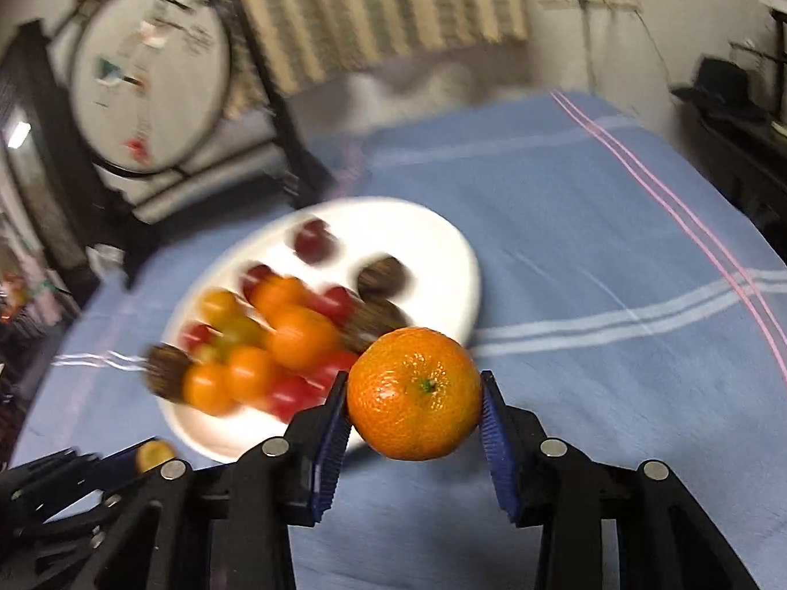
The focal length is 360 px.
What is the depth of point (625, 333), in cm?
19.2
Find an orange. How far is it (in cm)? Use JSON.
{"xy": [415, 383], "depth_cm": 9.4}
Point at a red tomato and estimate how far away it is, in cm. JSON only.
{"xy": [335, 302], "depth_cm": 23.7}
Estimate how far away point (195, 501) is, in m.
0.057
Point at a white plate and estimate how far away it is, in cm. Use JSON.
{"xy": [441, 297], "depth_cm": 24.3}
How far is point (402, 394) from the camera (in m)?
0.093
